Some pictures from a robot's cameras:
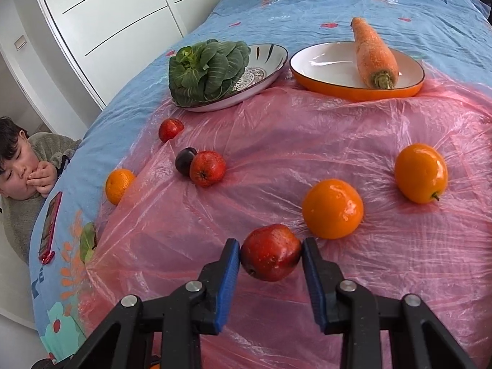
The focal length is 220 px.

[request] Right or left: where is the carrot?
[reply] right
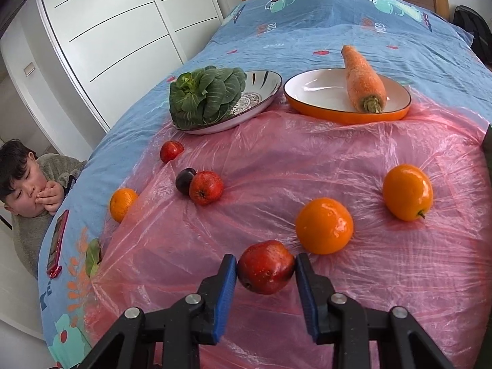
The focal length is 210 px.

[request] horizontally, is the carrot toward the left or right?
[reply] right
